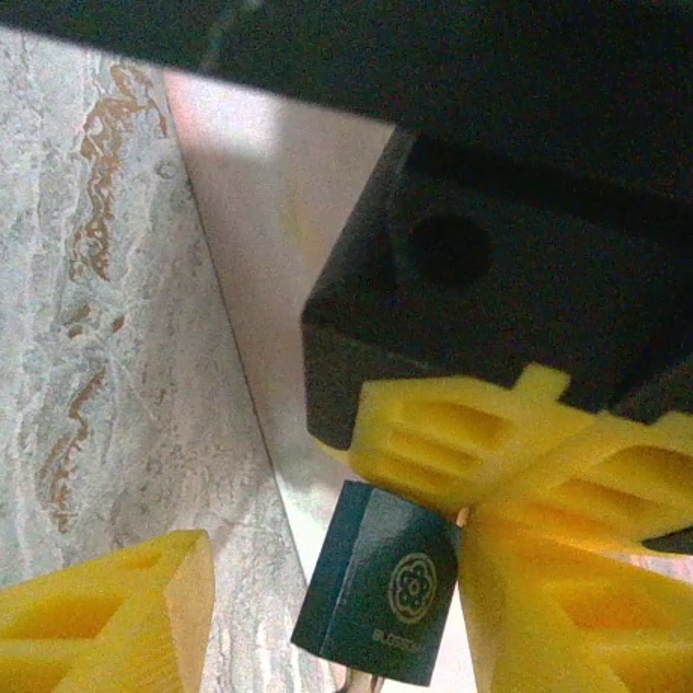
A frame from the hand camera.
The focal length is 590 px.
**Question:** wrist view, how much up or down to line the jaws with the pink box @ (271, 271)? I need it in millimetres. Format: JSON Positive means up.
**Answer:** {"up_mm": 12}

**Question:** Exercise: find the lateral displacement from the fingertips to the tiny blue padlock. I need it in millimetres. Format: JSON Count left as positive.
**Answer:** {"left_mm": -6}

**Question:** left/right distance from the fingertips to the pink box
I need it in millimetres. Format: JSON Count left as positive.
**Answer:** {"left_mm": 19}

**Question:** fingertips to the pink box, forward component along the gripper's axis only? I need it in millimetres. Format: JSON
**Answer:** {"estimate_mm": 101}

